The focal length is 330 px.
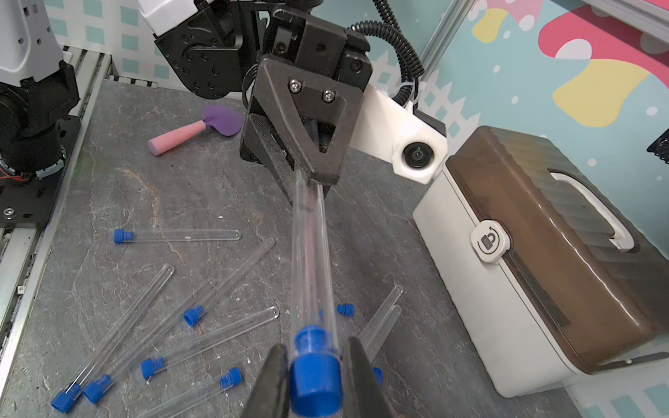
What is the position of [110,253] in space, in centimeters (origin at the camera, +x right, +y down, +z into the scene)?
(-27.9, 5.1, 38.8)

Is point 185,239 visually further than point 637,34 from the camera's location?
No

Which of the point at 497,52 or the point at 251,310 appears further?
the point at 497,52

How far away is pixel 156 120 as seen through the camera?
0.556 metres

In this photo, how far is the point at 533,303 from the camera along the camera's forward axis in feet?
1.455

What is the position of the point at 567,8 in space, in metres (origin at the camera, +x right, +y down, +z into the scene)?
(0.416, -0.337, 0.591)

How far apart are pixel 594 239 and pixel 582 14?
0.394m

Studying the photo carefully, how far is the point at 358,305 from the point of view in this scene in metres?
0.494

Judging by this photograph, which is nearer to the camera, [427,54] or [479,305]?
[479,305]

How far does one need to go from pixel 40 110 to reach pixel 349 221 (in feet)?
1.501

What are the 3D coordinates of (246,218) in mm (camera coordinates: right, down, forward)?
(-141, 13, 507)

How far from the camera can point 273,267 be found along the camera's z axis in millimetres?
474

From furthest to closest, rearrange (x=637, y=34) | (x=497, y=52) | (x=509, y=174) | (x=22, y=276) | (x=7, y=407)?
(x=497, y=52), (x=637, y=34), (x=509, y=174), (x=22, y=276), (x=7, y=407)

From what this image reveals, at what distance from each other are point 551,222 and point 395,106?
323 mm

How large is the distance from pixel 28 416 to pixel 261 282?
25.1 cm

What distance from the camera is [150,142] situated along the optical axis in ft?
1.616

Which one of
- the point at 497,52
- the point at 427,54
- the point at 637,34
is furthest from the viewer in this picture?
the point at 427,54

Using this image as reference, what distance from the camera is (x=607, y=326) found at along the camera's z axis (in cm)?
38.1

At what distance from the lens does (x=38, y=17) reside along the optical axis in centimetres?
29.5

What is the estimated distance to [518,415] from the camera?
49.1cm

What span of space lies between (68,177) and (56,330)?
8.12 inches

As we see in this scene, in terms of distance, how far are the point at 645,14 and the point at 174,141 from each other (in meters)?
0.721

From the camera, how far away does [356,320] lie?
1.567ft
